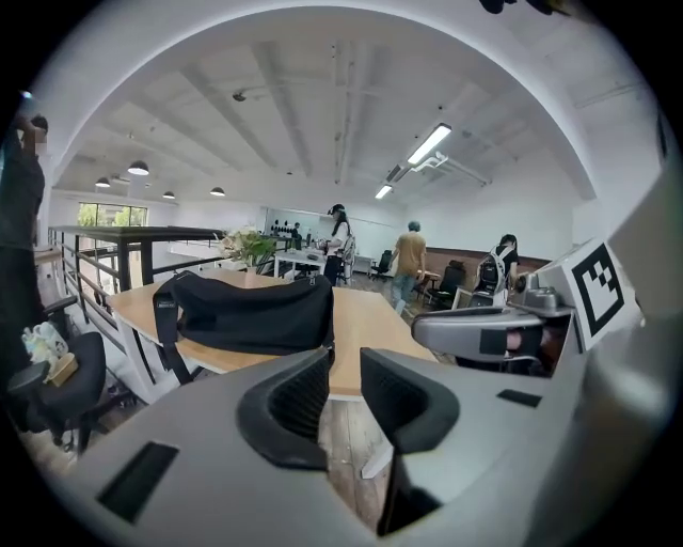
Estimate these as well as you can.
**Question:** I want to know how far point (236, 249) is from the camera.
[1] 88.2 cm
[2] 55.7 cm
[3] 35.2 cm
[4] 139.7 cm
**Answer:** [2]

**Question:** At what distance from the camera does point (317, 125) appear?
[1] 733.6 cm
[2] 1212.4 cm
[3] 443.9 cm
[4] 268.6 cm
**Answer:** [4]

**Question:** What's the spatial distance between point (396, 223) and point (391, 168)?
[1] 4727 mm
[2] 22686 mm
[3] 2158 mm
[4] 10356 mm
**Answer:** [3]

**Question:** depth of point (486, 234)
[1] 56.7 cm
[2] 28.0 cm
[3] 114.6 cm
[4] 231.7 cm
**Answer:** [4]

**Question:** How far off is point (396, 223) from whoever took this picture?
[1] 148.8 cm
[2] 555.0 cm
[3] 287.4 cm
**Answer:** [2]

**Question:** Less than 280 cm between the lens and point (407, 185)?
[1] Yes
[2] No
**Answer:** [2]

